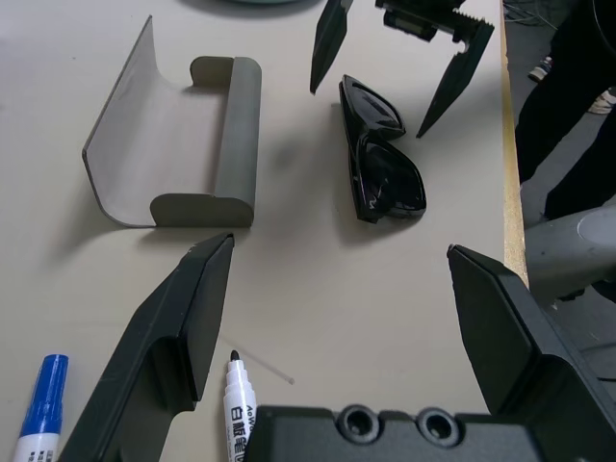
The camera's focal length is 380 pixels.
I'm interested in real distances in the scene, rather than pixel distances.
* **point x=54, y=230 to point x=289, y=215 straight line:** 14.1 cm
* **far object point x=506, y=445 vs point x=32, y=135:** Point x=32, y=135
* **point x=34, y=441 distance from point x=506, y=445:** 17.3 cm
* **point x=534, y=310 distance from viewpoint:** 8.5 cm
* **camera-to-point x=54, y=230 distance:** 22.4 cm
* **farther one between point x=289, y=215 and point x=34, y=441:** Point x=289, y=215
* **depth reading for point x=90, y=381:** 17.5 cm
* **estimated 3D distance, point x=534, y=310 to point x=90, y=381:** 18.4 cm
